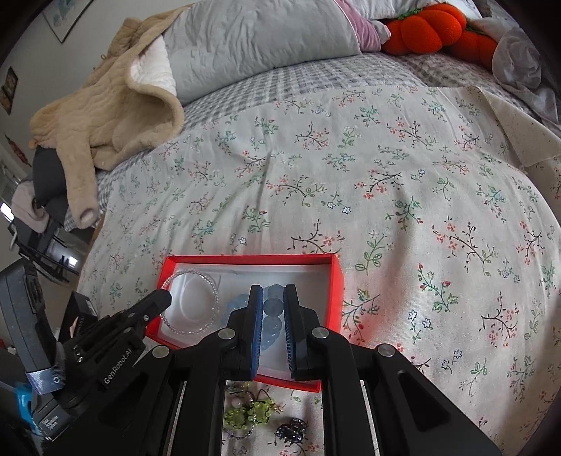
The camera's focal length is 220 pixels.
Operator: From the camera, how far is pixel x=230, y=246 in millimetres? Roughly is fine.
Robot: 262
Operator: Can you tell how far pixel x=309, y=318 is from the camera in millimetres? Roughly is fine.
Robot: 91
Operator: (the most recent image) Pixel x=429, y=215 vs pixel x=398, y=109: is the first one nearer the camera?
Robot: yep
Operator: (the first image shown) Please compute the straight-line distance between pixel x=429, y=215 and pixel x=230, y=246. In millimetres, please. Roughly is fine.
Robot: 232
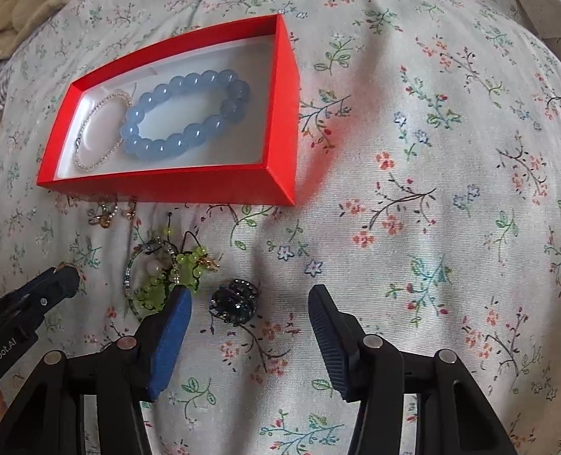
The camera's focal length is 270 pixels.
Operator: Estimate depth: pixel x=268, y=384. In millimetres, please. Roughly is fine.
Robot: 127
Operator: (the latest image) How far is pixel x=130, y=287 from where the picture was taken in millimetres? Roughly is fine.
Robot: 167
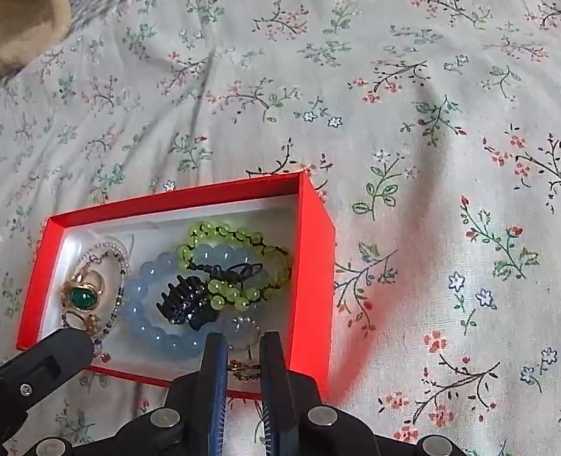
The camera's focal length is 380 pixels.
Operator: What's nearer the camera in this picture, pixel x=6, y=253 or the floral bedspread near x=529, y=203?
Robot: floral bedspread near x=529, y=203
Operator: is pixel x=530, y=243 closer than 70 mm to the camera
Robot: nope
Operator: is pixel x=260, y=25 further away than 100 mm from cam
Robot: yep
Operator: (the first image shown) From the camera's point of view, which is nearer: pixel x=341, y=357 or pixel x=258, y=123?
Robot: pixel x=341, y=357
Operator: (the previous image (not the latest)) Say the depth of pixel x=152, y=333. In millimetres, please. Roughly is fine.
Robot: 80
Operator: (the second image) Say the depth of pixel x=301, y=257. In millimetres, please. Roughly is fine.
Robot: 144
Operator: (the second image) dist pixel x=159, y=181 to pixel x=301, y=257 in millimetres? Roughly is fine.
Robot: 84
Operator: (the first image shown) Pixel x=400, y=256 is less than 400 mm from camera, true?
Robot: yep
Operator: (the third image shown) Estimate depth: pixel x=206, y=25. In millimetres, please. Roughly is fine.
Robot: 350
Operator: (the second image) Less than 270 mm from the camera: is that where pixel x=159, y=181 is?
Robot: yep
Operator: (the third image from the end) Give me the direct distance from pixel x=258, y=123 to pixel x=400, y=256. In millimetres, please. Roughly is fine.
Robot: 318
